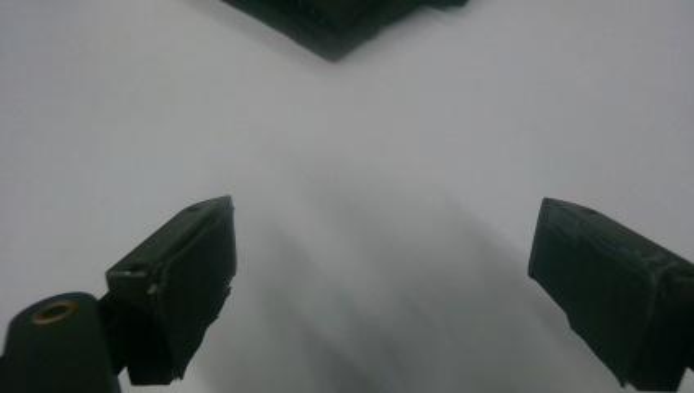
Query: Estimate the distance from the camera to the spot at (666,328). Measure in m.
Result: 0.061 metres
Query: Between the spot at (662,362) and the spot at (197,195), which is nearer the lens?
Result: the spot at (662,362)
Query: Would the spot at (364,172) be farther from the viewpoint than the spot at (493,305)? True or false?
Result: true
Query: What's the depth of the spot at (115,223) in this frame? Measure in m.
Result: 0.148 metres
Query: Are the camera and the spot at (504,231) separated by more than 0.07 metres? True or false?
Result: true
